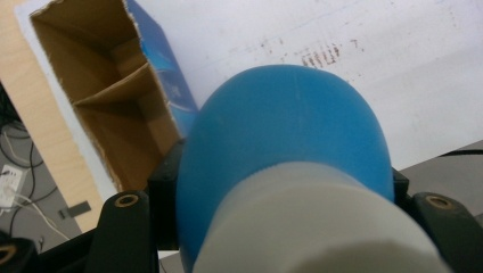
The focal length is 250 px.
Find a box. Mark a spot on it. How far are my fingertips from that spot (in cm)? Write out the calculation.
Where the fingertips would meet: at (262, 153), depth ≈ 11.4 cm
Box: at (86, 32), depth ≈ 33.2 cm
Forward = object depth - fingertip depth = 33.2 - 11.4 = 21.8 cm
Right of the fingertips ≈ -22.0 cm
Down from the fingertips ≈ -14.9 cm
Distance = sqrt(forward^2 + right^2 + down^2) = sqrt(21.8^2 + (-22.0)^2 + (-14.9)^2) = 34.4 cm
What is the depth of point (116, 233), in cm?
6.8
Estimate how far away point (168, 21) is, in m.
0.415
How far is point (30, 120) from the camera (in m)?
0.459
